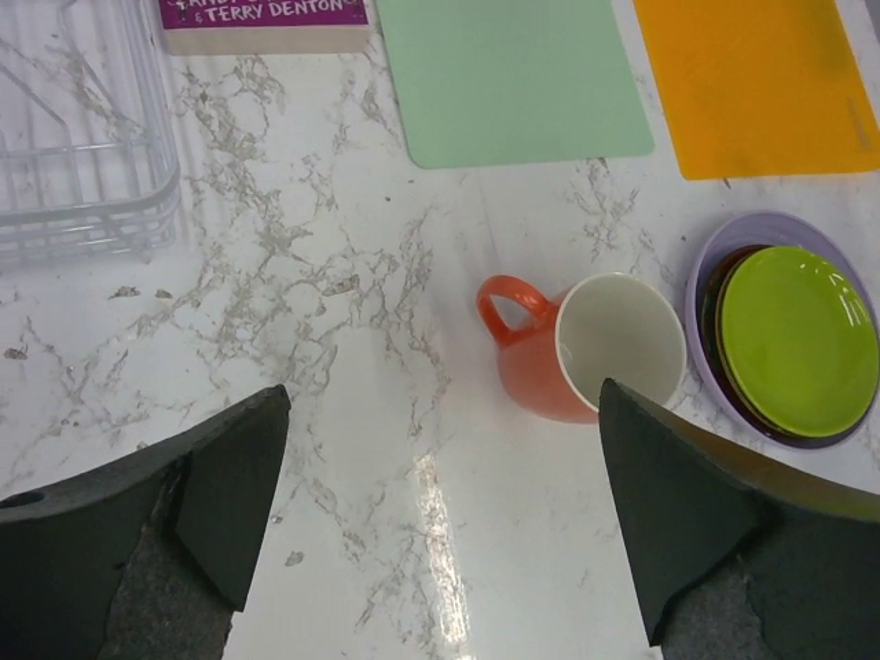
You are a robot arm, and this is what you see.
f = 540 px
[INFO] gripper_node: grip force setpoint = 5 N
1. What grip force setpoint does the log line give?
5 N
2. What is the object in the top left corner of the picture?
A white wire rack
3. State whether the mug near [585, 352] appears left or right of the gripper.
right
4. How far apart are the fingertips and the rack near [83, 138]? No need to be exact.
31 cm
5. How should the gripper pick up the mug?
Gently, by its handle or rim, keeping it steady
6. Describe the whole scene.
A white marble-patterned surface is seen from above, with a gripper's two dark jaws reaching in from the bottom corners. On it are an orange-red mug, a stack of colourful dishes, a pale rack, part of a book, and flat green and orange sheets.
